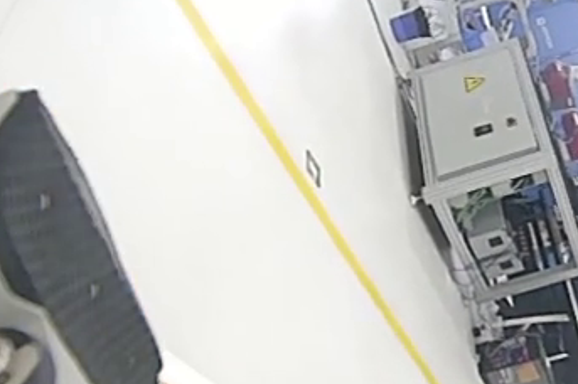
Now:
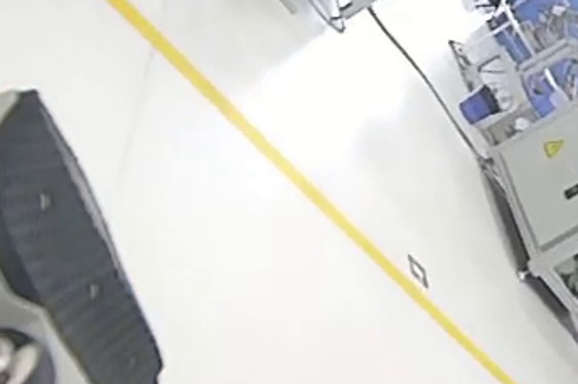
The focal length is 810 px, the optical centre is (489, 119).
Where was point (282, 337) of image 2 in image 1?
[157, 197]
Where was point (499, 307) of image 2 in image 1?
[385, 224]
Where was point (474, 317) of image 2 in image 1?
[354, 229]
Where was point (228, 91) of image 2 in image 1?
out of view
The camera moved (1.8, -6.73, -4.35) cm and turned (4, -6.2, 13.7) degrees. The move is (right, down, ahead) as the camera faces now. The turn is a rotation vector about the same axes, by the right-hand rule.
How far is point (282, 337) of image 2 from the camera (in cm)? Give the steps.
In image 1: (157, 197)
Lens distortion: small
With the camera's turn undone = (157, 197) rotated by (-4, 6.2, -13.7) degrees = (285, 315)
Shift in y = 315 − 337 = -22 px
Pixels from centre = 315 − 119 = 196 px
Depth = (focal length × move down − pixels from centre × move ahead) / shift = (810 × (-6.73) − 196 × (-4.35)) / (-22) = (-5451.3 − (-852.6)) / (-22) = -4598.7 / (-22) = 209.0 cm
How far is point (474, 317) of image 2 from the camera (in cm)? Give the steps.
In image 1: (354, 229)
Lens distortion: small
With the camera's turn undone = (354, 229) rotated by (-4, 6.2, -13.7) degrees = (477, 304)
Shift in y = 304 − 317 = -13 px
Pixels from centre = 304 − 119 = 185 px
Depth = (focal length × move down − pixels from centre × move ahead) / shift = (810 × (-6.73) − 185 × (-4.35)) / (-13) = (-5451.3 − (-804.75)) / (-13) = -4646.55 / (-13) = 357.4 cm
